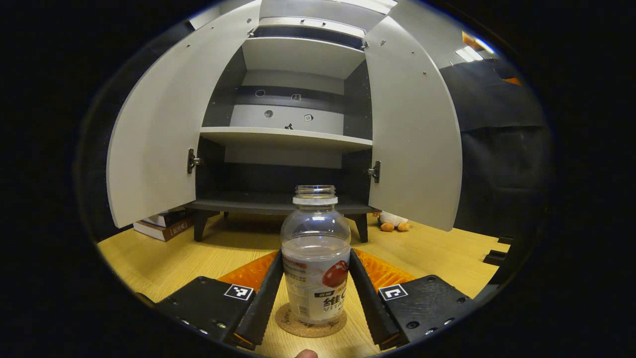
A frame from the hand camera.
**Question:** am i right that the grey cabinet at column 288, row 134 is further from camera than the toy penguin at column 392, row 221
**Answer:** nope

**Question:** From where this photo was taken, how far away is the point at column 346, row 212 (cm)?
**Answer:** 37 centimeters

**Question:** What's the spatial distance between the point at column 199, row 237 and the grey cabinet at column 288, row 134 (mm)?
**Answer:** 370 millimeters

